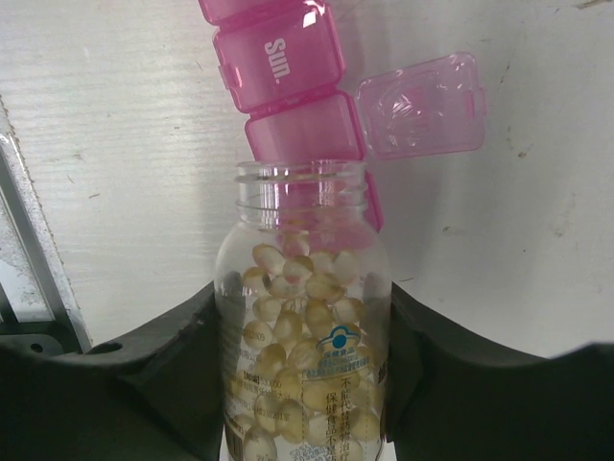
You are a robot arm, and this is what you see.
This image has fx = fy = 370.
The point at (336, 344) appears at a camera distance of 90 mm.
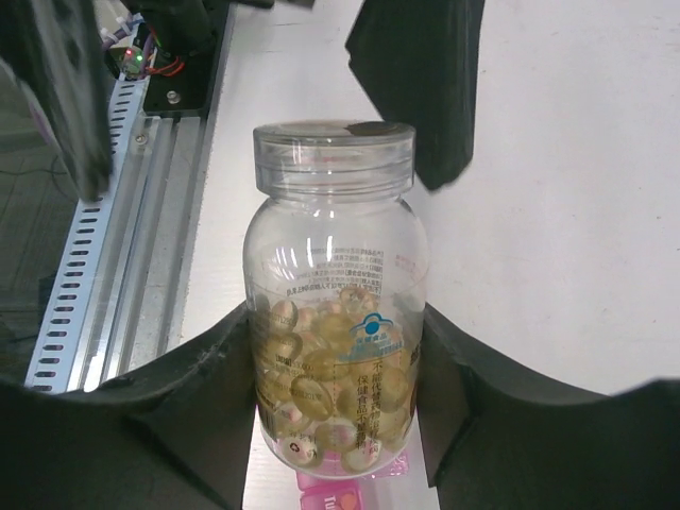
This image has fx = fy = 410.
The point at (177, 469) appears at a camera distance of 68 mm.
